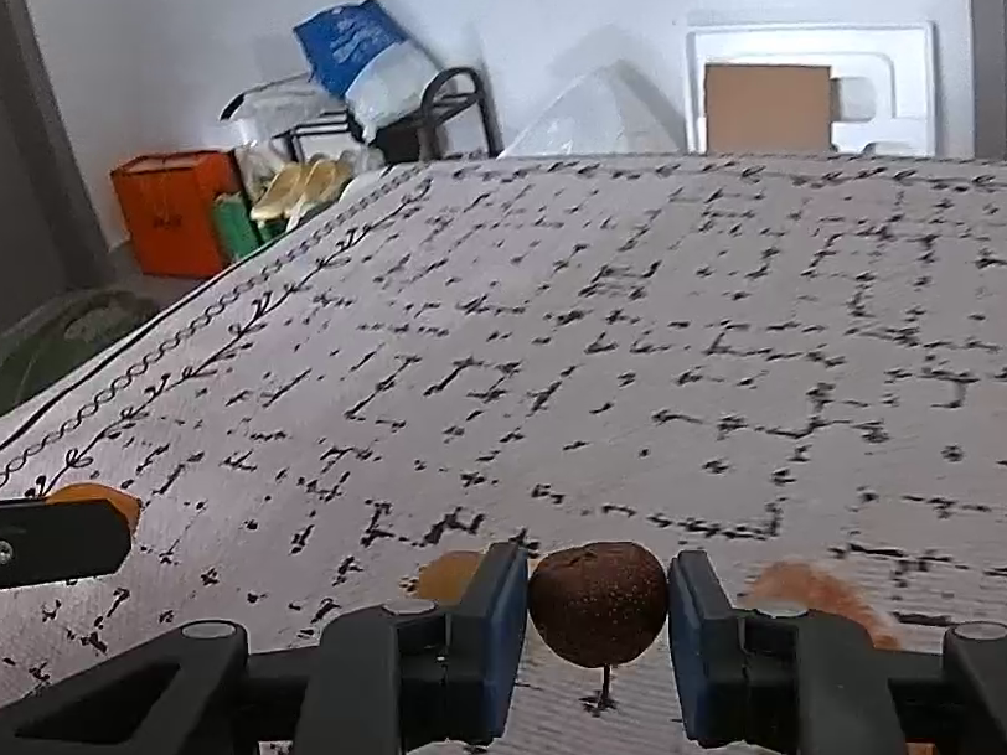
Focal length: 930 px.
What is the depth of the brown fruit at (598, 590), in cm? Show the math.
Physical size ~ 1.8 cm
Endpoints: (598, 543), (598, 667)
Size in the image = 667 - 543 = 124 px
Distance from the camera = focal length * physical size / size in the image = 930 * 1.8 / 124 = 13.5 cm
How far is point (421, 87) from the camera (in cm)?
185.1
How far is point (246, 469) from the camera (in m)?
0.29
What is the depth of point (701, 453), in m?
0.27
